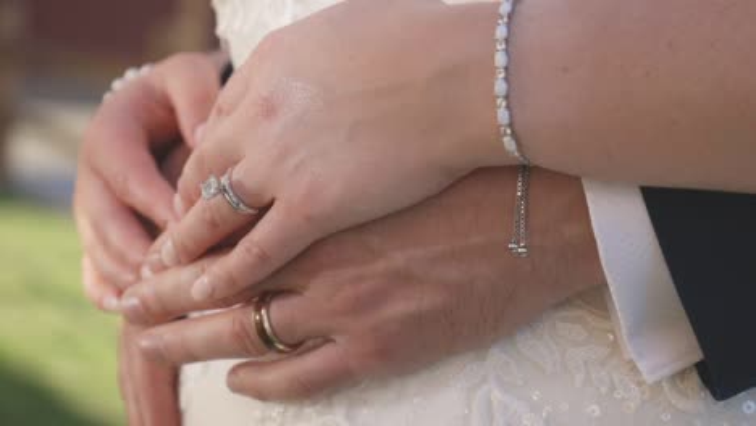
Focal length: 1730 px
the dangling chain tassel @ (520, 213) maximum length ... 0.036 metres
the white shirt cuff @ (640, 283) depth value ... 0.668 metres
